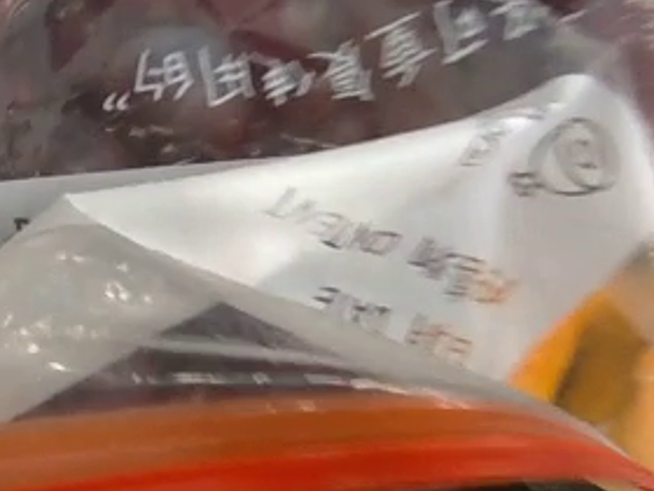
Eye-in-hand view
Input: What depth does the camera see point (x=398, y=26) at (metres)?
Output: about 0.135 metres
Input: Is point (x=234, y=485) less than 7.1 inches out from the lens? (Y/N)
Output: Y
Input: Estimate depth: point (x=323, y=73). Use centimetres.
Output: about 13.0 centimetres
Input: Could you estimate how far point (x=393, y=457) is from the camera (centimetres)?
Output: about 9.2 centimetres
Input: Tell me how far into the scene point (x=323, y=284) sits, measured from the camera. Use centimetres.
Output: about 11.3 centimetres
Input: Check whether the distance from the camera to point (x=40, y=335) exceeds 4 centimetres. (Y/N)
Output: Y
